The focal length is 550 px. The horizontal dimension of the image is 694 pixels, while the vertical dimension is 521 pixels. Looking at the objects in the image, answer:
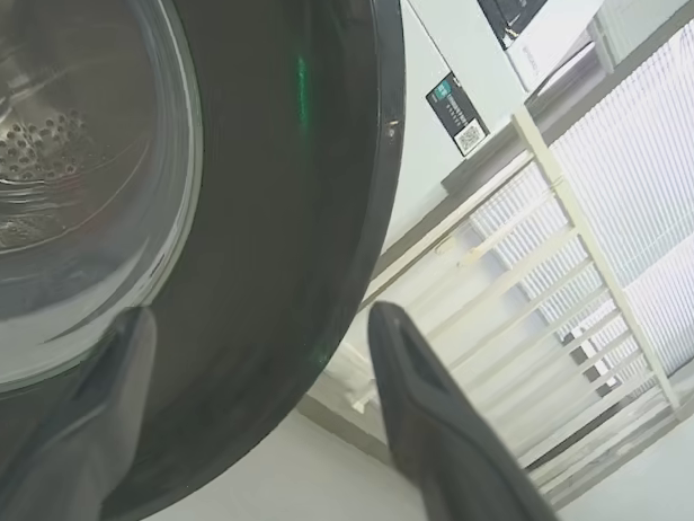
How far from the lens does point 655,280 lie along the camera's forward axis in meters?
1.98

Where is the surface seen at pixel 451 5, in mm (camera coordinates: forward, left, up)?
(355, -67, 164)

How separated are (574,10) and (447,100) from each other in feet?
0.39

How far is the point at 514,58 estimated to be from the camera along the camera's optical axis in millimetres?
401

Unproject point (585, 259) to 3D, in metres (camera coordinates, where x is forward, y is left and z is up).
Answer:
(1.805, -0.721, 0.005)

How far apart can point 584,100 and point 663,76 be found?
0.20 m

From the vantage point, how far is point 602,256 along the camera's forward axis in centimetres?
179.8

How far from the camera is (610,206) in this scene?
1.73 meters

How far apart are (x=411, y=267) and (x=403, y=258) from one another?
0.183 feet

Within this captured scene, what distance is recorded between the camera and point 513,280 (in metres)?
1.80

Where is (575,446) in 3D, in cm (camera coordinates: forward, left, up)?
(236.8, -89.4, -73.3)

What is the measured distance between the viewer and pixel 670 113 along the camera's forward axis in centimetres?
162.1

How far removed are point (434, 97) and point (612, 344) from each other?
1933 mm

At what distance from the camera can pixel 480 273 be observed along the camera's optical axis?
176.3cm

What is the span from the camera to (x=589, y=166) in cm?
162.9

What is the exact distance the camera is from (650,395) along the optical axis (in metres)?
2.28
